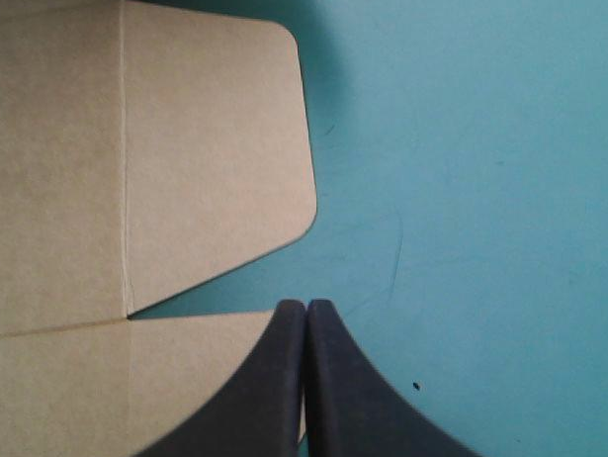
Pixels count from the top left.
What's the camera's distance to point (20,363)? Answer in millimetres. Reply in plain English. 225 millimeters, roughly.
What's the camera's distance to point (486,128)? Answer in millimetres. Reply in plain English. 258 millimeters, roughly.
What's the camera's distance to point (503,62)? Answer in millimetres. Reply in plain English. 270 millimeters, roughly.
